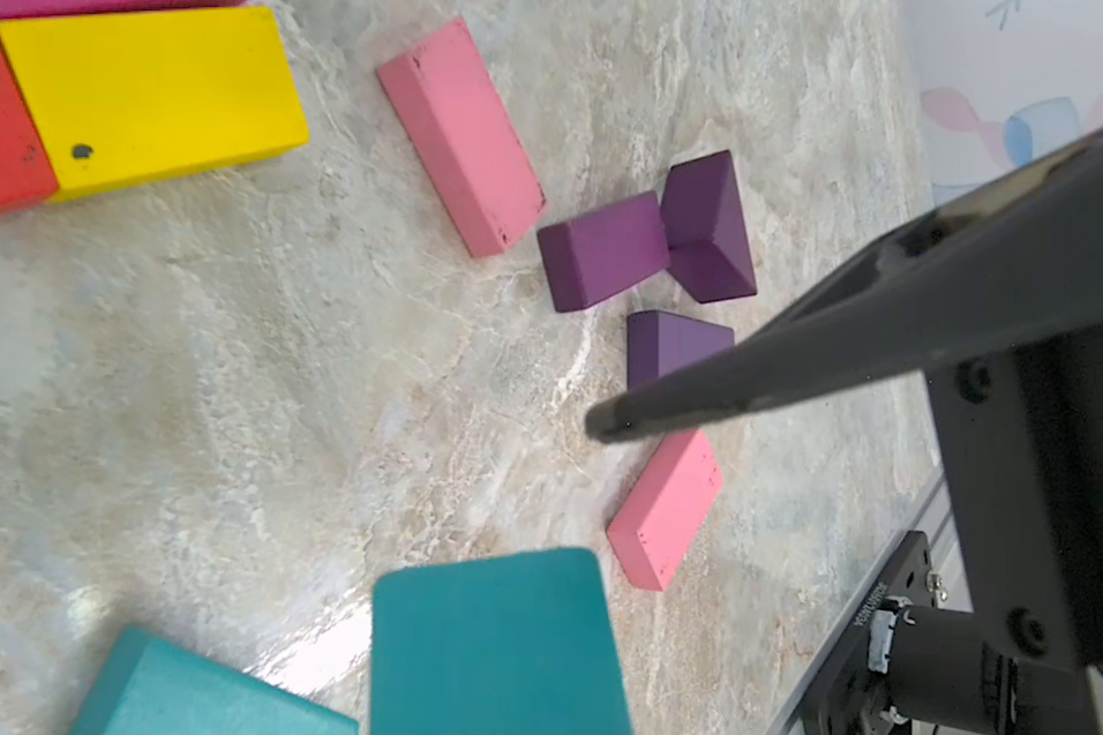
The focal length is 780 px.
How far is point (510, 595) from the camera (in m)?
0.098
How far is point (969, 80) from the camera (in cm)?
60.3
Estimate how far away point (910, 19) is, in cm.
57.3
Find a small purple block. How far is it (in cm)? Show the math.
Location: (607, 252)
Edge pixels: (592, 211), (619, 292)
Span in the image = √((619 - 592)² + (292 - 211)²) = 85 px
Physical span ≈ 2.9 cm
Distance = focal length × physical span / span in the image = 780 × 2.9 / 85 = 26.6 cm
